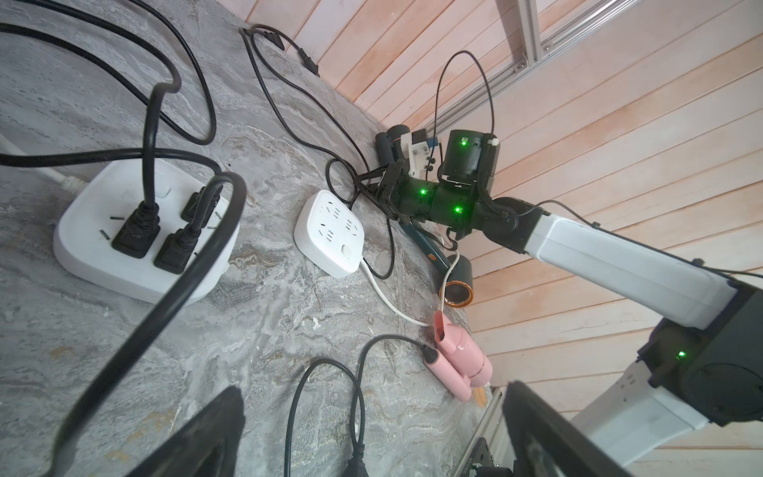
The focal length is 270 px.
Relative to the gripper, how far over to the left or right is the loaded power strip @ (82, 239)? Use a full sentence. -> Measured left/right from the fingertips, the loaded power strip @ (82, 239) sits 178 millimetres to the left.
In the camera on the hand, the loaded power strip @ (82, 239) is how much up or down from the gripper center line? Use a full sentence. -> In end-effector coordinates, the vertical delta from the gripper's pointing axis to the loaded power strip @ (82, 239) is 17 millimetres up.
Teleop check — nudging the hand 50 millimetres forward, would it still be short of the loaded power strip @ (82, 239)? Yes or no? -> Yes
